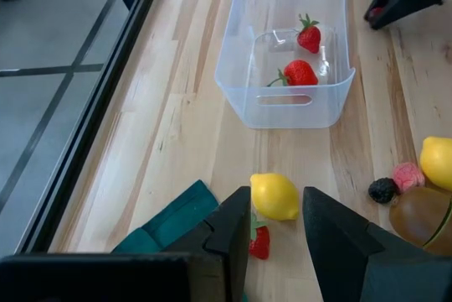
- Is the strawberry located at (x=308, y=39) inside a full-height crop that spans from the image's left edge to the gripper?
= no
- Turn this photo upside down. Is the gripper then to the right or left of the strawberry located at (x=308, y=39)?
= right
